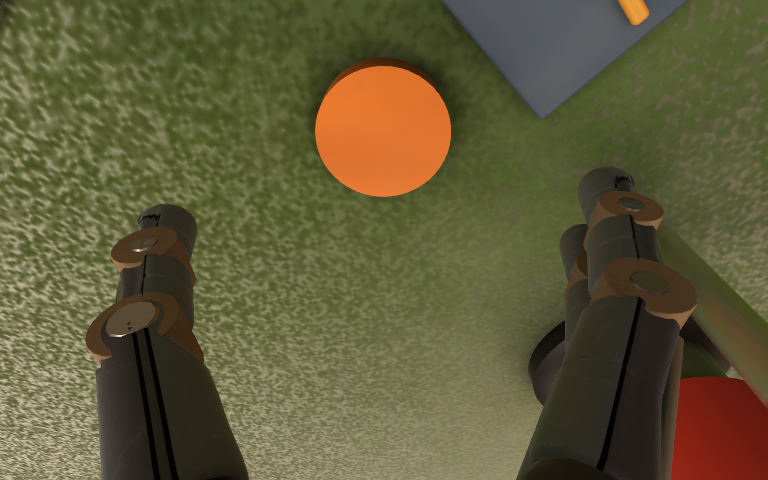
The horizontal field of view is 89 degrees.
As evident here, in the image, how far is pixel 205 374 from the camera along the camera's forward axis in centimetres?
7.2

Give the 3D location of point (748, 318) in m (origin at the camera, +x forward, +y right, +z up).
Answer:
(0.142, 0.133, -0.029)

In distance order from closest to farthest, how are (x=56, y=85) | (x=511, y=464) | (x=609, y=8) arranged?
(x=609, y=8) < (x=56, y=85) < (x=511, y=464)

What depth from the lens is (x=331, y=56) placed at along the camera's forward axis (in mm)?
155

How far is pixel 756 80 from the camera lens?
160 mm

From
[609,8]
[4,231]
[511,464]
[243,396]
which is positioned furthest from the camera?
[511,464]

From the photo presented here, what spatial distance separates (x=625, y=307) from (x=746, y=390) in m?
0.199

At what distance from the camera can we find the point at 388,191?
0.578 ft

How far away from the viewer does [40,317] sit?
249 millimetres

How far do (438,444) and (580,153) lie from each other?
0.283m

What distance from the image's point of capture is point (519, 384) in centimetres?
29.2

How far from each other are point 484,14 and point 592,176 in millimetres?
75

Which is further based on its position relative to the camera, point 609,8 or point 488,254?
point 488,254

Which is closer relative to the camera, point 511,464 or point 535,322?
point 535,322

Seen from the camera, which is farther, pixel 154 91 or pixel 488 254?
pixel 488 254

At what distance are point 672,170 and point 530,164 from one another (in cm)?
6.8

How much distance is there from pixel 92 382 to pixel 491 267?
304 mm

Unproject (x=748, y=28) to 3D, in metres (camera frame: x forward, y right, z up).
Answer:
(0.148, 0.139, 0.081)

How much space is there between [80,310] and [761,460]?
1.195ft

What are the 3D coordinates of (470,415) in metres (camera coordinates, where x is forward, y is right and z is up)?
(0.318, 0.071, -0.144)

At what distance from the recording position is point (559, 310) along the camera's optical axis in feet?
0.797

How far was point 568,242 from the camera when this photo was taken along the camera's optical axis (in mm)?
116

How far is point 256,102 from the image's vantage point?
16.6cm
